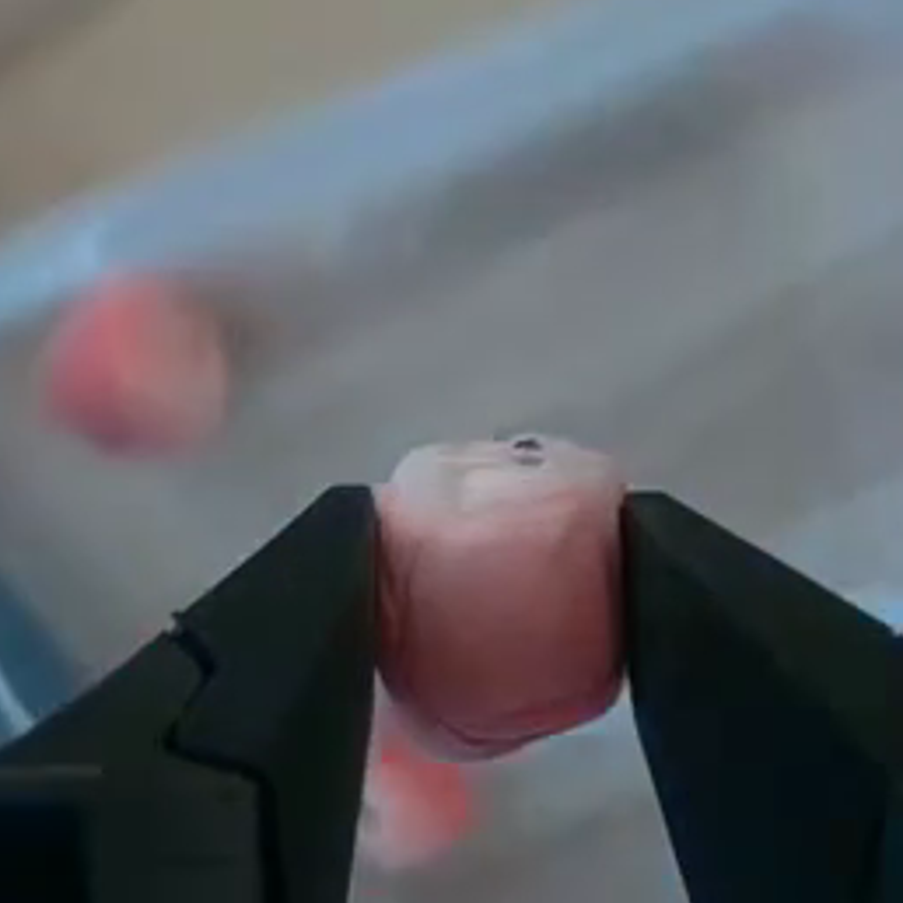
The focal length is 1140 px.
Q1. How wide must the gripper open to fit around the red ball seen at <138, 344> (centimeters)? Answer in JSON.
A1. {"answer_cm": 3}

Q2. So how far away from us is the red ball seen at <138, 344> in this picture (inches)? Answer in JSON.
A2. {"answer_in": 8}

